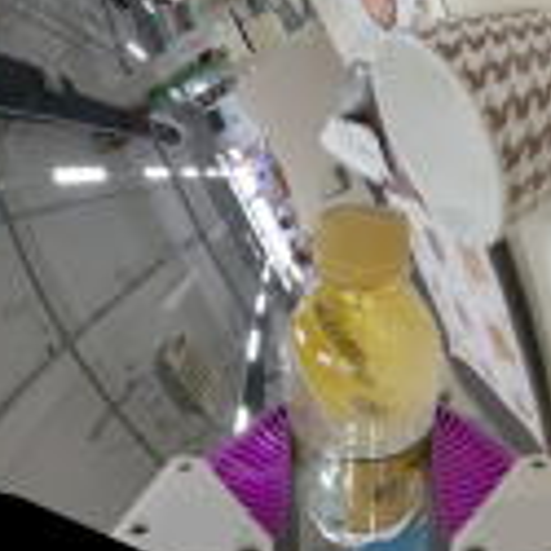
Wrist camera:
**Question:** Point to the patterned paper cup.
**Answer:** (522, 94)

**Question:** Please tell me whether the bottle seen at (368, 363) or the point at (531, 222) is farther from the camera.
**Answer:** point at (531, 222)

